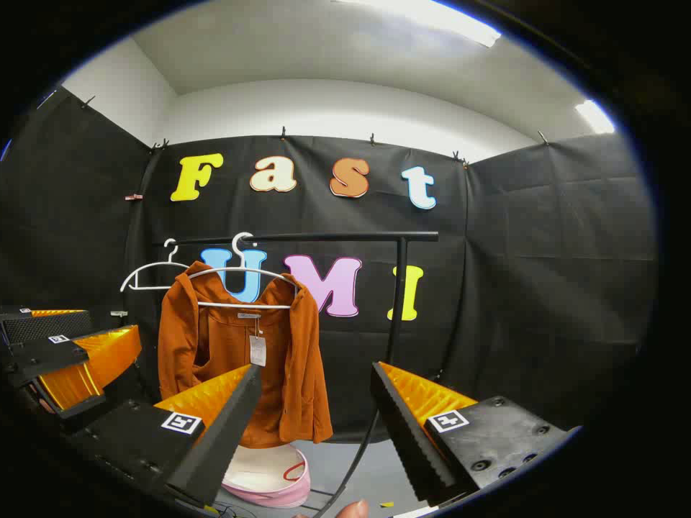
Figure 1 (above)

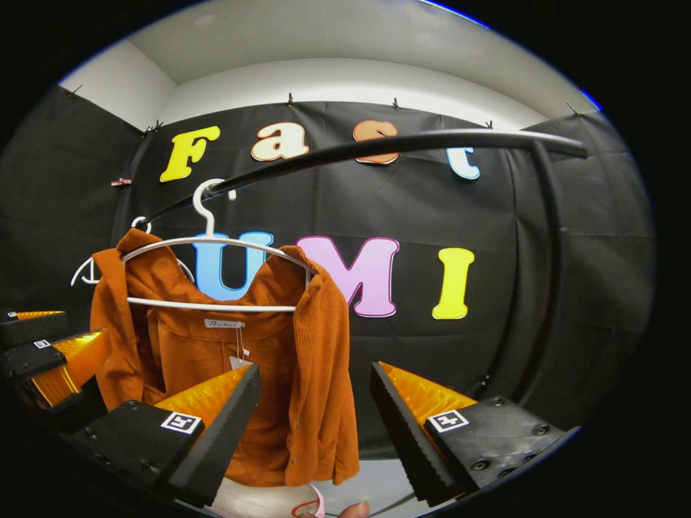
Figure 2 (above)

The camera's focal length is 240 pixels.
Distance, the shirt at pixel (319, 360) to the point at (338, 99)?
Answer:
1275 millimetres.
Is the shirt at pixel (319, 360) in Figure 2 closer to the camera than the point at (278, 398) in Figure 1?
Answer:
Yes.
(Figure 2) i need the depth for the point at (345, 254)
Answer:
775 millimetres.
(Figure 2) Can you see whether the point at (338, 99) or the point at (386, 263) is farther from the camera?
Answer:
The point at (338, 99).
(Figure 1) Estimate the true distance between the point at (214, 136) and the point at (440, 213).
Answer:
1440 millimetres.
